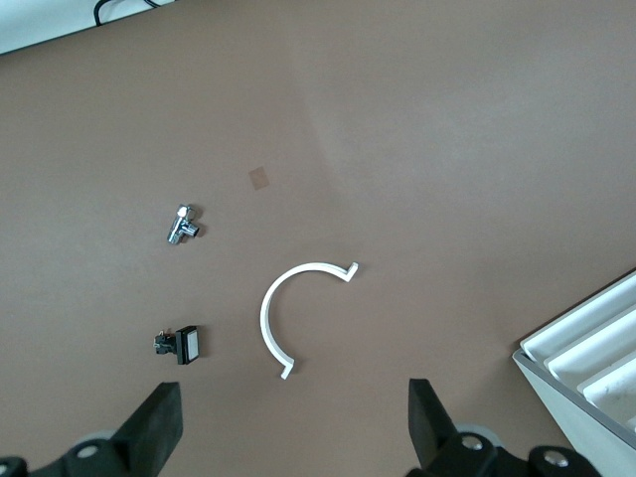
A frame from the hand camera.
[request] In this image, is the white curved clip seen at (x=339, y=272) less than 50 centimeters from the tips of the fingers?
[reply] yep
